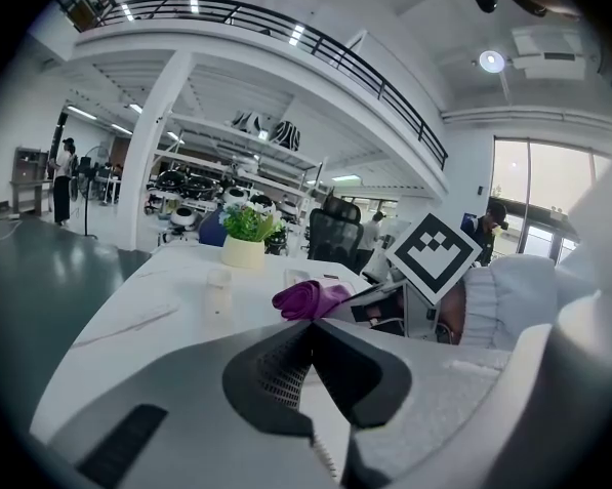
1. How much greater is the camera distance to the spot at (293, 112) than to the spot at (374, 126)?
447 millimetres
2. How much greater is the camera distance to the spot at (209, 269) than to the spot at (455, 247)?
250 millimetres
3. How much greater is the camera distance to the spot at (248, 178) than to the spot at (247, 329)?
1414 millimetres
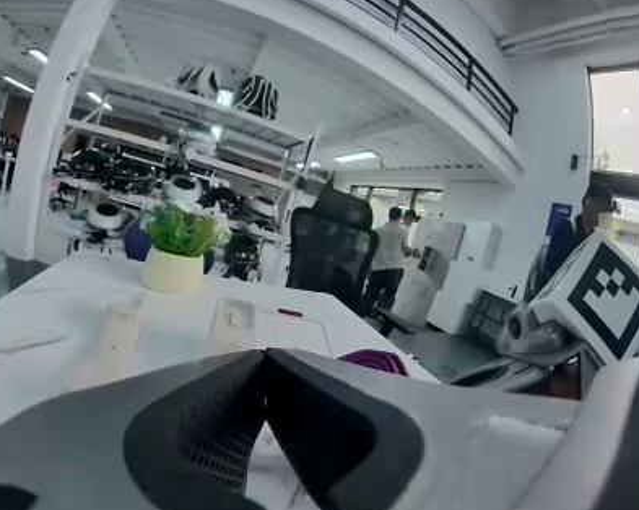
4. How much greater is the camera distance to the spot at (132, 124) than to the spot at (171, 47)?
2514 millimetres
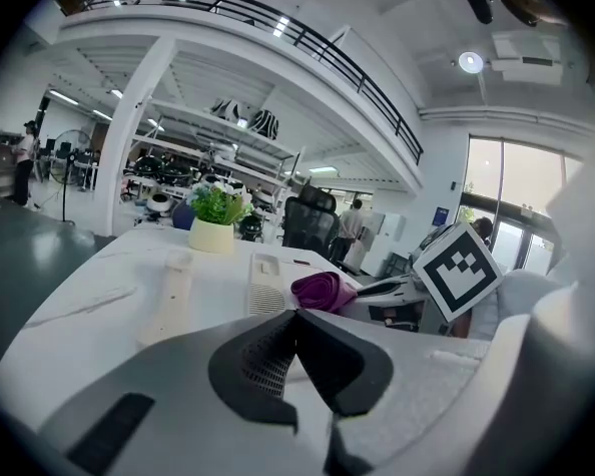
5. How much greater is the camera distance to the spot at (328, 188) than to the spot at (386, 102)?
2875 millimetres
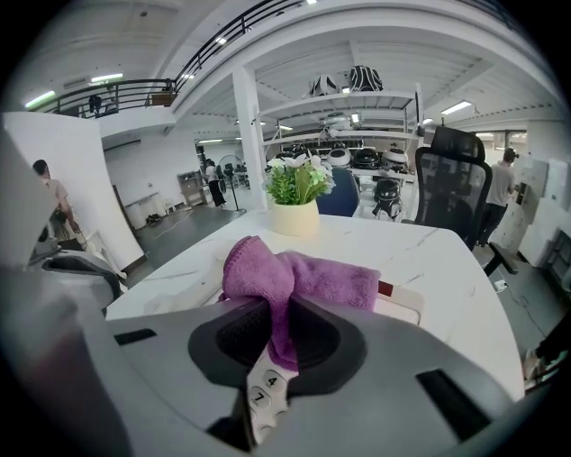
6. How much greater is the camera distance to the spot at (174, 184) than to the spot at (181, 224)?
940 millimetres
